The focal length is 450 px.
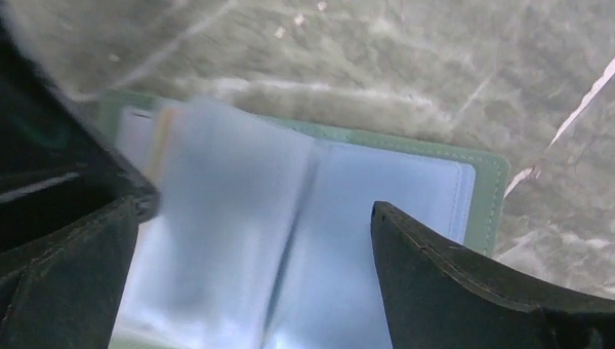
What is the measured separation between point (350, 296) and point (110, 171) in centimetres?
10.0

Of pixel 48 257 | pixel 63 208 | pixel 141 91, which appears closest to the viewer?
pixel 48 257

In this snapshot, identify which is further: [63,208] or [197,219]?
[197,219]

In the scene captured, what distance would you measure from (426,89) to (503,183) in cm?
4.9

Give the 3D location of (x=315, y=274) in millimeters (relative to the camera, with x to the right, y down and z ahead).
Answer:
(2, 38, 174)

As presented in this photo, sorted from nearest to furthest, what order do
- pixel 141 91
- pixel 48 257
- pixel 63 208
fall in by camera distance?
pixel 48 257, pixel 63 208, pixel 141 91

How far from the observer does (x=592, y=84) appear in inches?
7.22

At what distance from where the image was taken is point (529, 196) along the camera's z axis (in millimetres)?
186

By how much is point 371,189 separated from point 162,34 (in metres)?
0.103

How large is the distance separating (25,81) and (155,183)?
0.076 meters

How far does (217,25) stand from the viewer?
0.564ft

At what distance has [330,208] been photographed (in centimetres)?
17.5

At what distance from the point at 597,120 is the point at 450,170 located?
0.063m

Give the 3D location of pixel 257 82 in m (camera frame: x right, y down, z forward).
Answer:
(-0.020, -0.037, 0.175)

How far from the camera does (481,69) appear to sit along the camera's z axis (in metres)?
0.180

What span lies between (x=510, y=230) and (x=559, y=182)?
0.027 m

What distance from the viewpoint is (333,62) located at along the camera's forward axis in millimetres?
176

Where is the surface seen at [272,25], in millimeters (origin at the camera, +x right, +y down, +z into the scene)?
(-14, -59, 173)

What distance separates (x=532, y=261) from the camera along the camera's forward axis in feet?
0.621

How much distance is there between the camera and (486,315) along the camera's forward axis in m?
0.075

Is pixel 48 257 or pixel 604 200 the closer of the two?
pixel 48 257

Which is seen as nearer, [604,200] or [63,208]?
[63,208]

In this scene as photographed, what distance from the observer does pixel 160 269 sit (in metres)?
0.173
